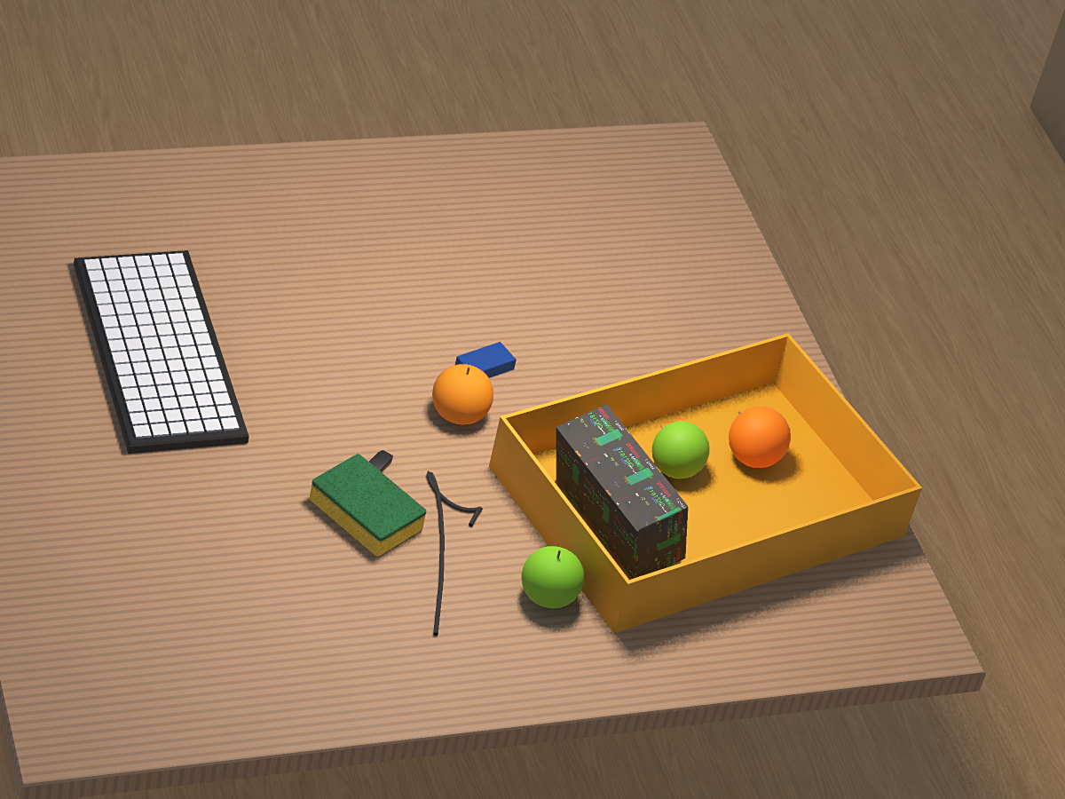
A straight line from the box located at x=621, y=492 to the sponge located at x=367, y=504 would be 0.9 feet long.
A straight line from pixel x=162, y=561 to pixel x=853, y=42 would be 7.5 feet long.
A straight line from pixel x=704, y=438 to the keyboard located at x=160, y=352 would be 2.0 feet long.
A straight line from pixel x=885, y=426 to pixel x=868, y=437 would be 3.5 feet long.
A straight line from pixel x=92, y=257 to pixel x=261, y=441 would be 1.1 feet long.
